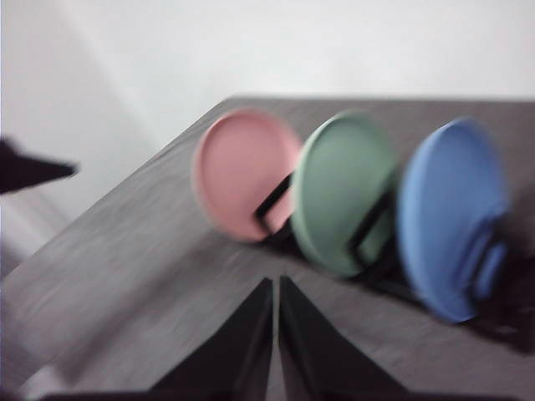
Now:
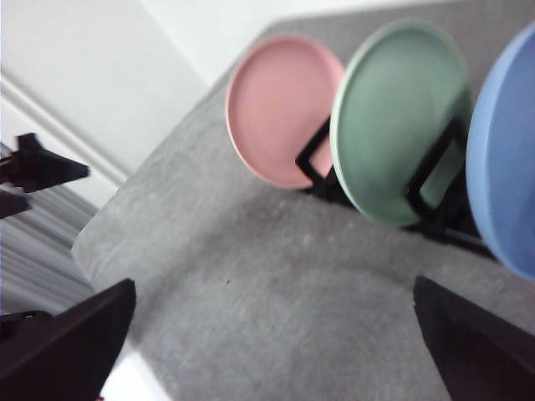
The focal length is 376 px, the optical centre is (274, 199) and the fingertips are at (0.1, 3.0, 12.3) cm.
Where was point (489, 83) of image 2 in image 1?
[416, 162]
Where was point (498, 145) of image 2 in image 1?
[422, 210]
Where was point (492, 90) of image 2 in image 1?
[419, 165]
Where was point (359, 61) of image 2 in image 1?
[317, 136]
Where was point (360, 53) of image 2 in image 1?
[318, 130]
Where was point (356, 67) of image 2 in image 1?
[314, 141]
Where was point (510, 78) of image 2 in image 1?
[431, 161]
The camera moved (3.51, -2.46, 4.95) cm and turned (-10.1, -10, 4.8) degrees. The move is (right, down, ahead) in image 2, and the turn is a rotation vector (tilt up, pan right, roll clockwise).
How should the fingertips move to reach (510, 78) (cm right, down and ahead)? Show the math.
In image 1: (431, 161)
Lens distortion: small, but the point shifts too little to triangulate reliably
Depth ≈ 24.7 cm
Right of the camera = (x - centre x) × depth / focal length = (510 - 274) × 24.7 / 376 = 15.5 cm
Down from the camera = (y - centre y) × depth / focal length = (78 - 199) × 24.7 / 376 = -7.9 cm
Offset = (right, down, depth) - fingertips = (15.5, -7.9, 24.7) - (0.1, 3.0, 12.3) = (15.4, -10.9, 12.4) cm
Would the fingertips close on that exact spot? no
